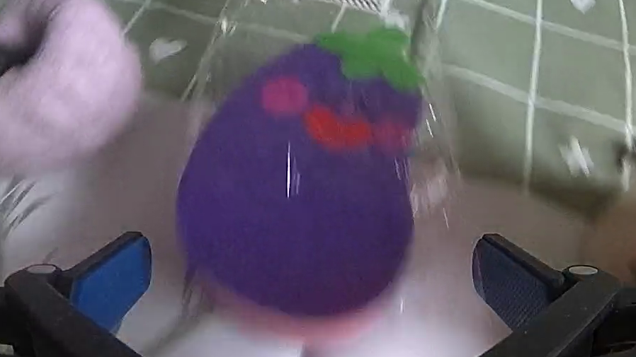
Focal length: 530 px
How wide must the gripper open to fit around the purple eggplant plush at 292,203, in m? Measured across, the purple eggplant plush at 292,203 comes to 0.063 meters.
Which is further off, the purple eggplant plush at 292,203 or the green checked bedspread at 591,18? Of the purple eggplant plush at 292,203 and the green checked bedspread at 591,18, the more distant from the viewpoint is the green checked bedspread.
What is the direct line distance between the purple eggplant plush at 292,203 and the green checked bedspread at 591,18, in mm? The actual distance between the purple eggplant plush at 292,203 and the green checked bedspread at 591,18 is close to 201 millimeters.
